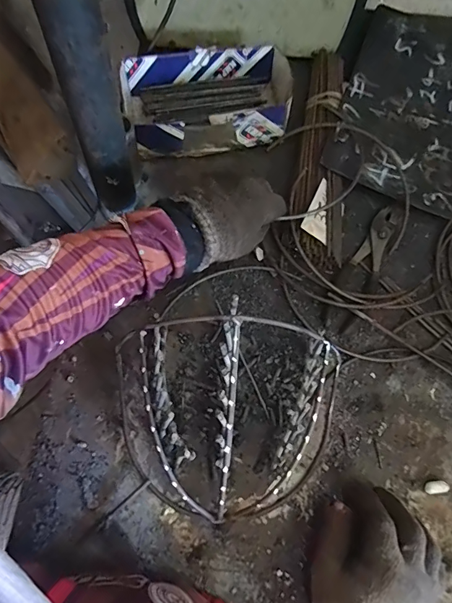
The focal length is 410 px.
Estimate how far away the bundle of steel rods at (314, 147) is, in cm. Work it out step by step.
Opposite edges: (321, 49), (316, 266)
Physical span parallel to the image plane ≈ 30.5 cm
Span in pixels = sqrt((321 - 316)^2 + (266 - 49)^2) = 217 px
Depth = focal length * physical span / span in pixels = 410 * 30.5 / 217 = 57.6 cm
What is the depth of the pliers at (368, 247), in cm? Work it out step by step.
Opposite edges: (395, 211), (322, 326)
Physical span parallel to the image plane ≈ 17.7 cm
Span in pixels = sqrt((395 - 322)^2 + (326 - 211)^2) = 136 px
Depth = focal length * physical span / span in pixels = 410 * 17.7 / 136 = 53.4 cm
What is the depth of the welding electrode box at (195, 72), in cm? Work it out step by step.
Opposite edges: (123, 109), (293, 83)
Physical span parallel to the image plane ≈ 25.3 cm
Span in pixels = sqrt((293 - 123)^2 + (109 - 83)^2) = 172 px
Depth = focal length * physical span / span in pixels = 410 * 25.3 / 172 = 60.3 cm
